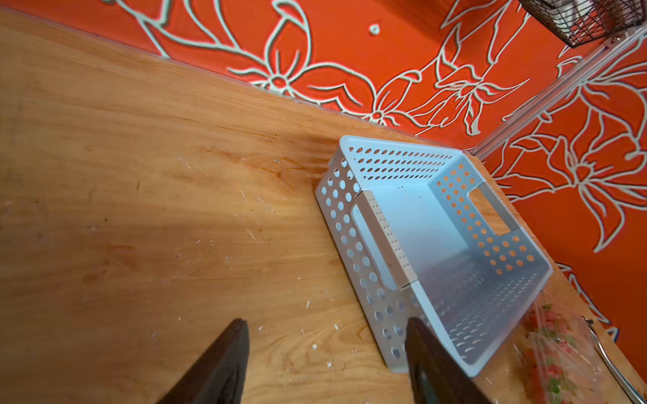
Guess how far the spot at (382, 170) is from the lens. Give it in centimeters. 33.5
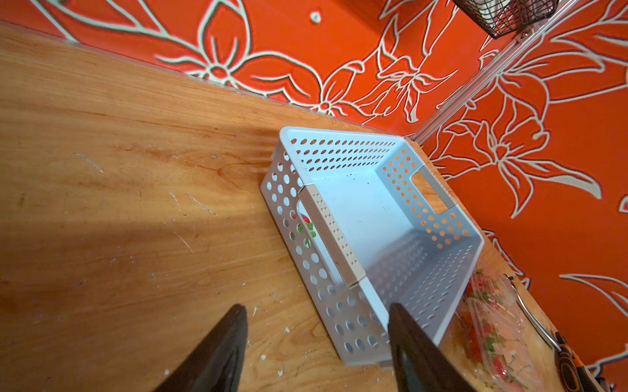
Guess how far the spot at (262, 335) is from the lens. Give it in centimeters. 17.8
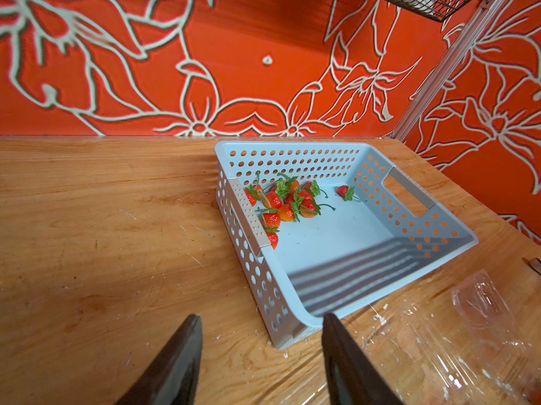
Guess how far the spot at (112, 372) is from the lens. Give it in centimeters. 16.7
